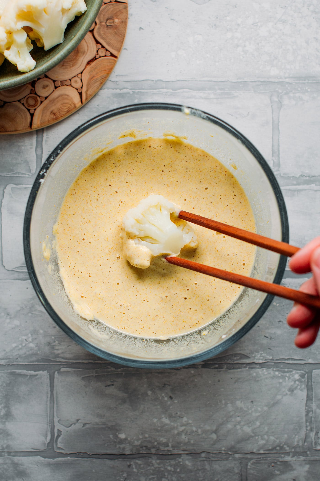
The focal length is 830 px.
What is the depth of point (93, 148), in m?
0.695
